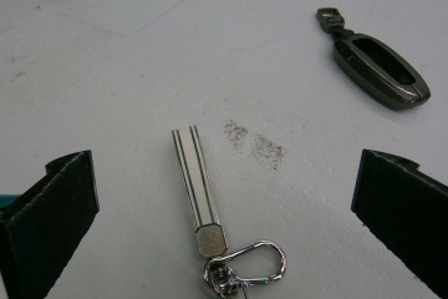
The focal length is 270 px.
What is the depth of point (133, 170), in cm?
18.4
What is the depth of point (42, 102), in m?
0.232
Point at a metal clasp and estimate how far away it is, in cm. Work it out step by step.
Position in the image: (225, 283)
Edge pixels: (209, 285), (286, 256)
Size in the image = sqrt((286 - 209)^2 + (285 - 256)^2) = 82 px
Real size: about 4.4 cm
Distance = focal length * real size / size in the image = 270 * 4.4 / 82 = 14.5 cm
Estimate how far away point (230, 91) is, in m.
0.231
